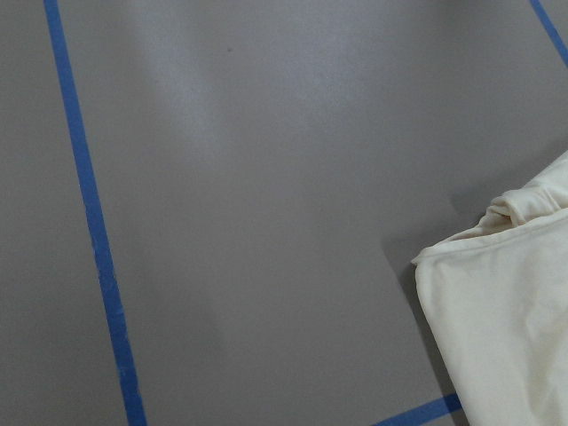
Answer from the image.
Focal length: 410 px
<question>Who's closer to the camera, the spot at pixel (37, 314) or the spot at pixel (359, 142)? Return JSON.</question>
<answer>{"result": "spot at pixel (37, 314)"}</answer>
<question>Please tell me the depth of the spot at pixel (111, 231) as seen from the camera. (in centimetres) Return JSON.</question>
<answer>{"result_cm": 26.9}</answer>
<question>Please estimate how far the spot at pixel (37, 314) lies from the spot at pixel (19, 248). (in centimetres) Return JSON.</question>
<answer>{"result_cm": 4.4}</answer>
<question>Hey, which is nearer the camera, the spot at pixel (256, 42) or the spot at pixel (19, 248)? Return JSON.</question>
<answer>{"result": "spot at pixel (19, 248)"}</answer>
<question>the depth at the spot at pixel (19, 340), in centimetres? Return JSON.</question>
<answer>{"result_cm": 24.5}</answer>
<question>Give me the depth of the spot at pixel (111, 60). (in centimetres) Return JSON.</question>
<answer>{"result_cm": 30.4}</answer>
<question>What distance separates the spot at pixel (256, 42) from the spot at pixel (111, 60), in centimetres? Return JSON.</question>
<answer>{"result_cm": 10.9}</answer>
